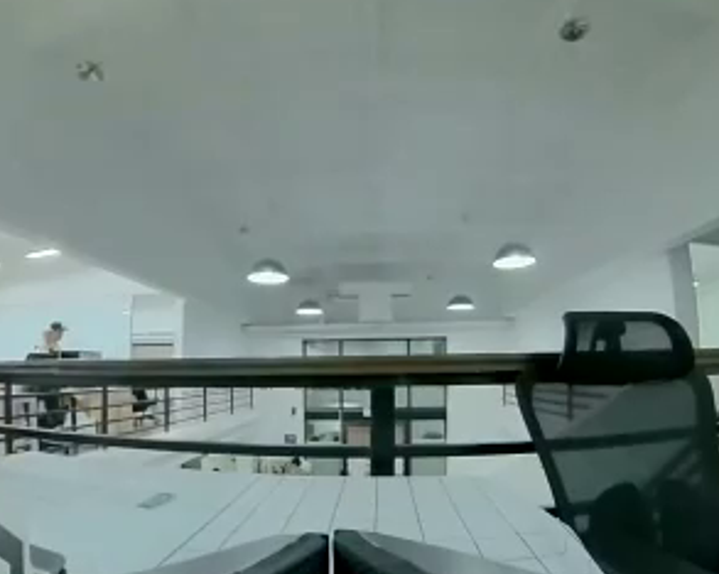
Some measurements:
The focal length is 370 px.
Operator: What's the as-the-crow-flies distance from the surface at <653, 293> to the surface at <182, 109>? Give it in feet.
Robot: That's roughly 16.1 ft.
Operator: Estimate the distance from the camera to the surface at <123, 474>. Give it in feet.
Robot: I'd say 2.2 ft.
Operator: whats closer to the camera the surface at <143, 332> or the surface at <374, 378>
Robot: The surface at <374, 378>, I think.
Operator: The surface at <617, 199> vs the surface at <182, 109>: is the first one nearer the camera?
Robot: Nope.
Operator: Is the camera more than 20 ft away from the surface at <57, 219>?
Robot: Nope.
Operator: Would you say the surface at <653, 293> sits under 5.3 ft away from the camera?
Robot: Nope.
